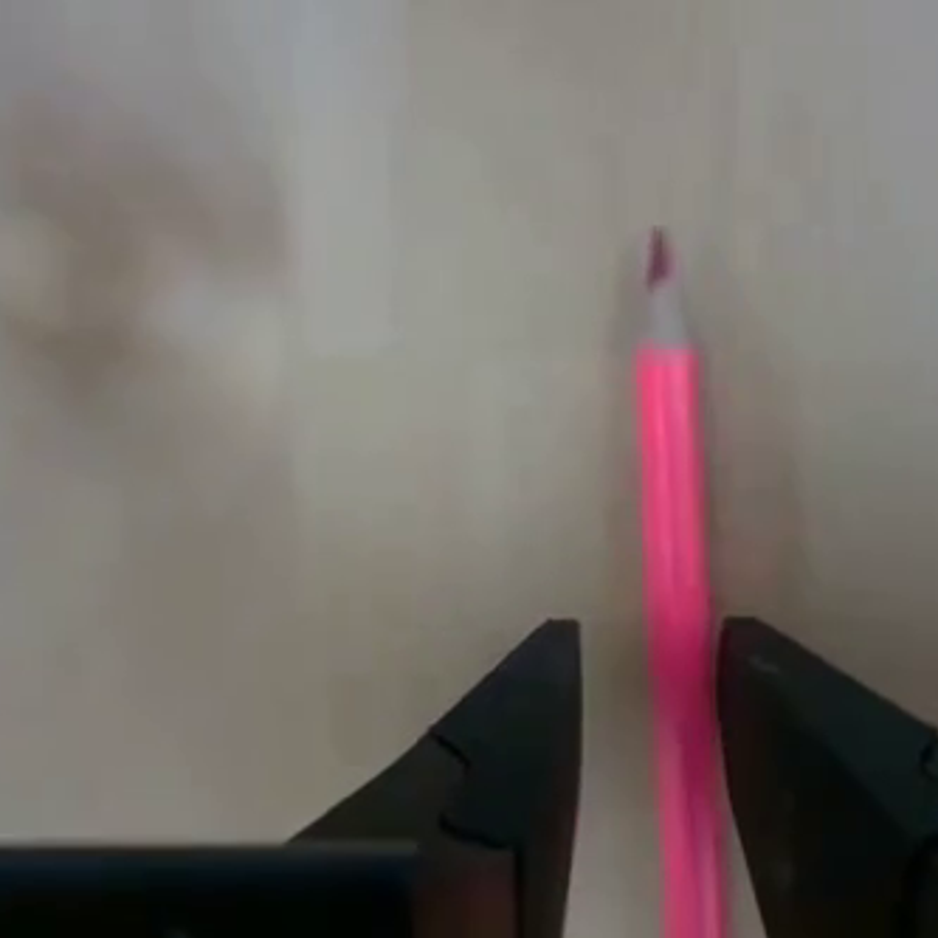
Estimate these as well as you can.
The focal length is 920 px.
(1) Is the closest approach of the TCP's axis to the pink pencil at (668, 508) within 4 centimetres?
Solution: Yes
